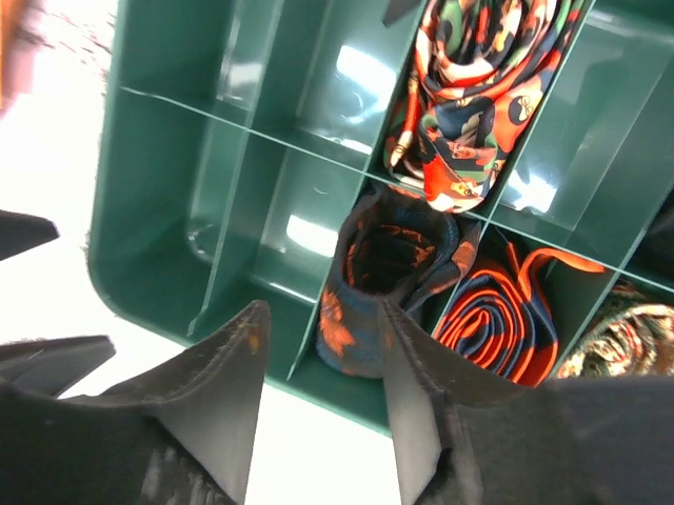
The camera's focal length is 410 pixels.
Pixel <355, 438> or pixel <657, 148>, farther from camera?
Pixel <355, 438> is the more distant one.
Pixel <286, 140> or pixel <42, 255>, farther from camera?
Pixel <42, 255> is the more distant one.
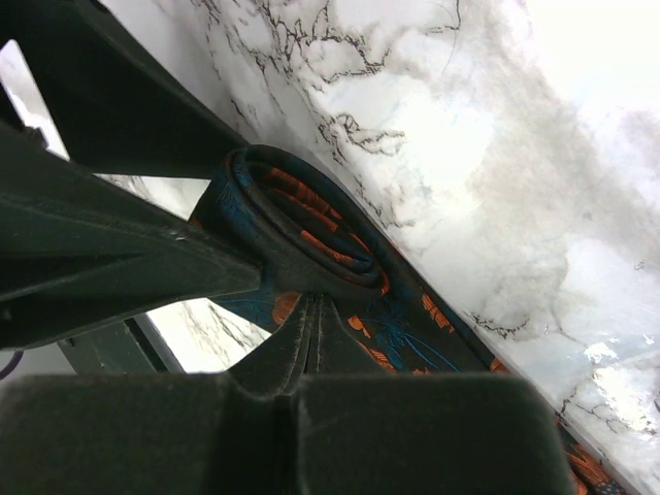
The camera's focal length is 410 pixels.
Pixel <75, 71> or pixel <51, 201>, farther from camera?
Pixel <75, 71> is the more distant one.
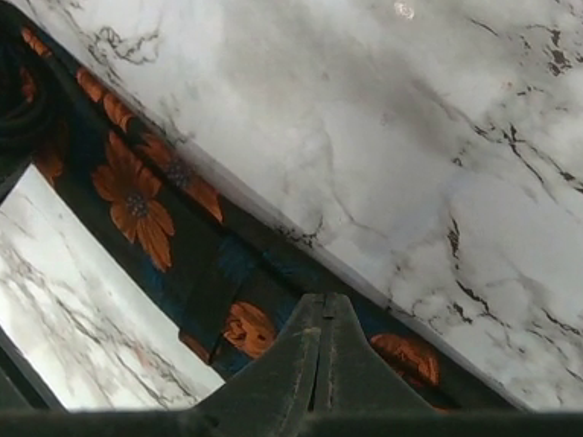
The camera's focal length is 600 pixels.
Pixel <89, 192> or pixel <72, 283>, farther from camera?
Pixel <72, 283> is the more distant one.
